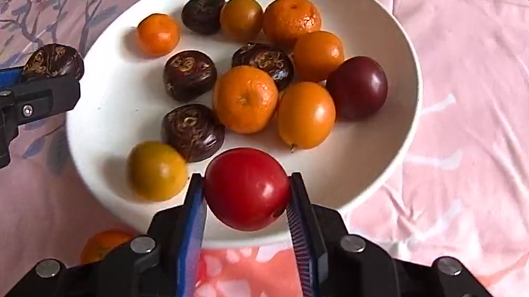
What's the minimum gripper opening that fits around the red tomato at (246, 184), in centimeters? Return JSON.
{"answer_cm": 2.9}

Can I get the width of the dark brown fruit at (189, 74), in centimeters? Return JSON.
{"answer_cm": 3.9}

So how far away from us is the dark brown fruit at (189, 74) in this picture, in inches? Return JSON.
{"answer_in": 9.0}

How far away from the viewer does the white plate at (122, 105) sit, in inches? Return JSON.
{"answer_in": 9.6}

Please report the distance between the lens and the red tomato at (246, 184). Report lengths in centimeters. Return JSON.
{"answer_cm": 10.5}

